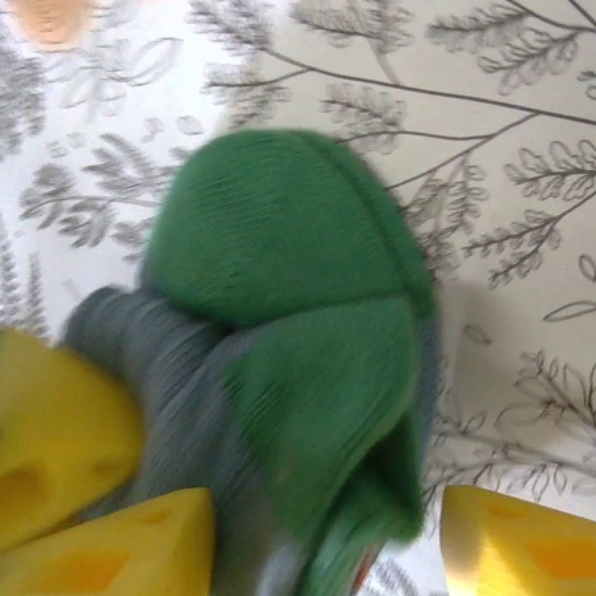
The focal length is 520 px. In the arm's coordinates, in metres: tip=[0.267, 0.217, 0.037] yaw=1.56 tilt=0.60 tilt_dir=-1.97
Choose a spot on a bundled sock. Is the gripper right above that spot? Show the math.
Bundled sock: pixel (291, 301)
Spot straight below the gripper: (327, 511)
Error right in the image ≈ -0.019 m
Error up in the image ≈ 0.034 m
Image right, in the arm's axes = (cos(yaw), sin(yaw)) = (cos(1.56), sin(1.56)) = (0.011, 1.000)
Image up, in the arm's axes = (-sin(yaw), cos(yaw)) = (-1.000, 0.011)
Move = error right · image right + error up · image up = -0.019 · (0.011, 1.000) + 0.034 · (-1.000, 0.011) = (-0.034, -0.019) m
Goal = tip + move = (0.267, 0.217) + (-0.034, -0.019) = (0.233, 0.198) m
Length of the move = √((-0.034)² + (-0.019)²) = 0.039 m
Lined up (within 0.02 m)? 0.039 ≥ 0.02, so no
